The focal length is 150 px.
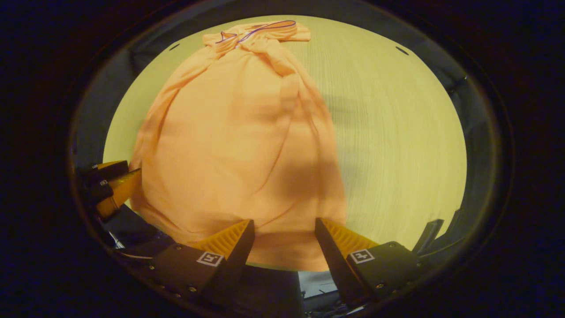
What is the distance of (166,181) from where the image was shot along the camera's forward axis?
14.0cm

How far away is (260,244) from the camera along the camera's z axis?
131mm

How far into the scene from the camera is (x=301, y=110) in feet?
0.464

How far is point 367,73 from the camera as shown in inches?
6.22

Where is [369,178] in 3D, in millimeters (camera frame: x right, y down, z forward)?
(95, 20, 134)

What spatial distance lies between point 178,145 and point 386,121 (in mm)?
270

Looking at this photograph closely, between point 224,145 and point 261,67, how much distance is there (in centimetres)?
13.2

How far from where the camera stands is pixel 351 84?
152mm

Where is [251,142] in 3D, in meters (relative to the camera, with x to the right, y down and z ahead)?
(-0.032, -0.023, 0.141)

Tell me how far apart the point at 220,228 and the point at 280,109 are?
16.5 cm

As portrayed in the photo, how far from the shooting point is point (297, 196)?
13.6 centimetres

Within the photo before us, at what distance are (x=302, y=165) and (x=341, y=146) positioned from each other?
4.8 cm

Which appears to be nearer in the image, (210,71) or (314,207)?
(314,207)

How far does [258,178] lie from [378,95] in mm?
207

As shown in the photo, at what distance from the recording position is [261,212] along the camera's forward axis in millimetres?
134

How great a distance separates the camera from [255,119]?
0.143 m

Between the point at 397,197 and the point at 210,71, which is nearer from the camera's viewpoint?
the point at 397,197

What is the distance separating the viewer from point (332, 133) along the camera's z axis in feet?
0.459

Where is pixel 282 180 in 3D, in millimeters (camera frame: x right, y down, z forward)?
(0, 20, 137)

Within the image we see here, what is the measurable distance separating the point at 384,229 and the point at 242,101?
0.812 feet
